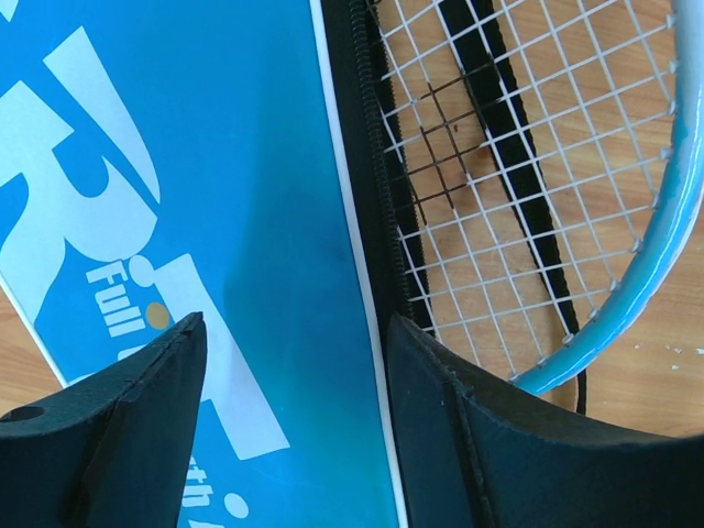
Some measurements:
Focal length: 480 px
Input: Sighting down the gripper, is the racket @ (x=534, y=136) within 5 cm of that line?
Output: No
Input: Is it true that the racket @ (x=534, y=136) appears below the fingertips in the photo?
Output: No
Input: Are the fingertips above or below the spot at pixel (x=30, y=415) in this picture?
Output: Above
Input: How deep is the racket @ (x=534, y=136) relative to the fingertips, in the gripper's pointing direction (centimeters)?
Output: ~7.8 cm
